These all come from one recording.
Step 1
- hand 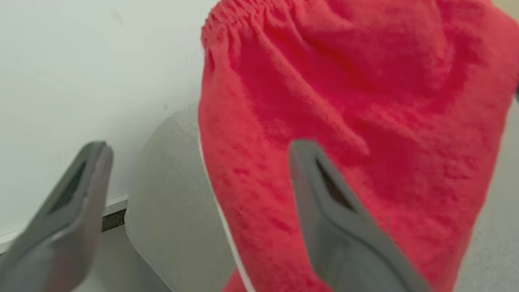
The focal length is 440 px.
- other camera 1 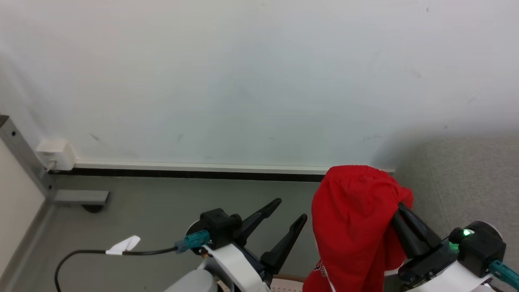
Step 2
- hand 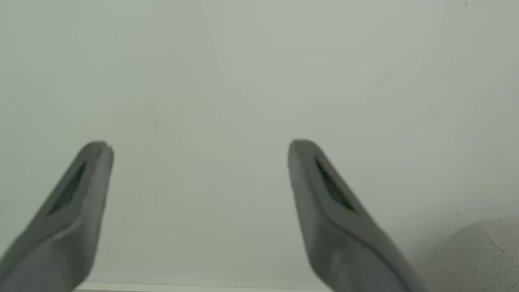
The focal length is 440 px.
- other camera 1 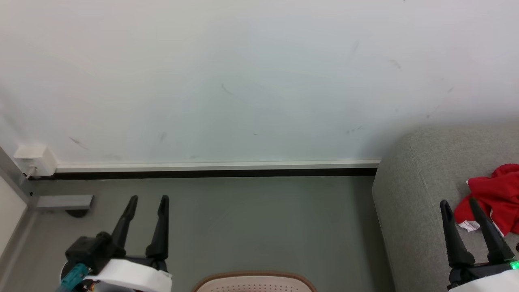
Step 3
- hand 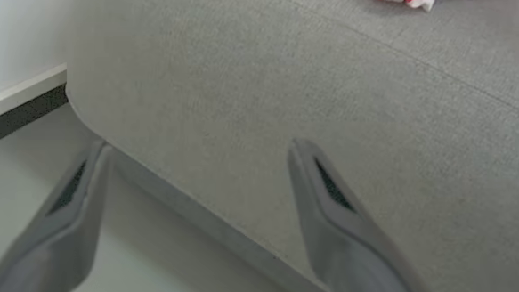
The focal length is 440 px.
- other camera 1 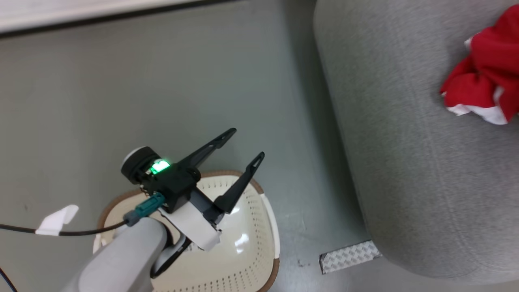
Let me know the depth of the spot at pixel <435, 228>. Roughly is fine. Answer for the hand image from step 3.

339 millimeters

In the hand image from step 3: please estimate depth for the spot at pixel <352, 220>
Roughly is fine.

82 millimeters

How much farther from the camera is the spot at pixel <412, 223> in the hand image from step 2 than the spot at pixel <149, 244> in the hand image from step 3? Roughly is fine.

317 millimeters

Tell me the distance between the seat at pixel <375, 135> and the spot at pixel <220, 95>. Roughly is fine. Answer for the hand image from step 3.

123 millimeters

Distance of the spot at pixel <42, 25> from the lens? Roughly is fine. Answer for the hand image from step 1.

525 millimeters

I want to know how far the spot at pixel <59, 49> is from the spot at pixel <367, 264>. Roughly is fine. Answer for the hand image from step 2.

503 millimeters

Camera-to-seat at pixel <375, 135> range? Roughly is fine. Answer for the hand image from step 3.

328 millimeters

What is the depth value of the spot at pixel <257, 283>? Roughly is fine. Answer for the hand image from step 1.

151 millimeters

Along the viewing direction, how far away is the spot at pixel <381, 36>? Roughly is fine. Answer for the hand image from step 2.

616 millimeters

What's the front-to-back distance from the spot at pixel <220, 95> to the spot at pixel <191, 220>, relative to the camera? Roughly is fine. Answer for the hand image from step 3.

142 millimeters

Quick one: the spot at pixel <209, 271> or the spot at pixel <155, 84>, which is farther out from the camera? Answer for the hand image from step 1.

The spot at pixel <155, 84>

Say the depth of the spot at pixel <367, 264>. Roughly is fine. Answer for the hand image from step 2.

77 millimeters

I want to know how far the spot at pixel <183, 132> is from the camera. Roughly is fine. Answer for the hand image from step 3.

402 millimeters

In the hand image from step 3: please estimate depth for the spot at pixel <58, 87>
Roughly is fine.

582 millimeters

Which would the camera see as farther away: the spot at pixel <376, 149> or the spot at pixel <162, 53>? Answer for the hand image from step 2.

The spot at pixel <376, 149>

